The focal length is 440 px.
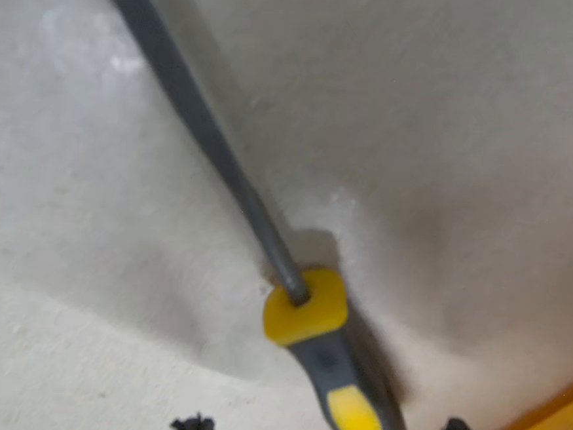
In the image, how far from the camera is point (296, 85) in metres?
0.067

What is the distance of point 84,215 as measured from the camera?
0.270ft

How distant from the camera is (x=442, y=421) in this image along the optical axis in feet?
0.409

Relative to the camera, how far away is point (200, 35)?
0.063 meters

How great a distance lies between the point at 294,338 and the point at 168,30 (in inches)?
2.09

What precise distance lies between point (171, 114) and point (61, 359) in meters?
0.066

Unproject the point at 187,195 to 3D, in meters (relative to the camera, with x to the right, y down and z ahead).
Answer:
(-0.017, -0.003, 0.080)

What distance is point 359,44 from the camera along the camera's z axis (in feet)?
0.207

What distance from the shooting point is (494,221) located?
0.082 m

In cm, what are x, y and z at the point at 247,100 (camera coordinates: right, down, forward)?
(-0.6, -1.7, 6.9)

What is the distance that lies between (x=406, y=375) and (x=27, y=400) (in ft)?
0.305

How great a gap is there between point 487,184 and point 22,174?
0.263ft

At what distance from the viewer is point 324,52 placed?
0.064 meters

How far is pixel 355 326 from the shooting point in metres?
0.096

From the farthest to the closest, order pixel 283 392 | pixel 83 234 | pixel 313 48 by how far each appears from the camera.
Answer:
1. pixel 283 392
2. pixel 83 234
3. pixel 313 48

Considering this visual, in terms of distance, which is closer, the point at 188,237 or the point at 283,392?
the point at 188,237

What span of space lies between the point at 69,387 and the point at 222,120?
0.079 metres

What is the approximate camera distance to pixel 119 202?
81mm

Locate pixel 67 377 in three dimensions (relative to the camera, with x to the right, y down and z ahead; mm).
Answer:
(-50, 35, 110)

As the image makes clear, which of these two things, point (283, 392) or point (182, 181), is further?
point (283, 392)

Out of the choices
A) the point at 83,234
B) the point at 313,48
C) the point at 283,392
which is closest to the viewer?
the point at 313,48

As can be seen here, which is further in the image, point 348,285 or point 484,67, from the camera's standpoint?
point 348,285
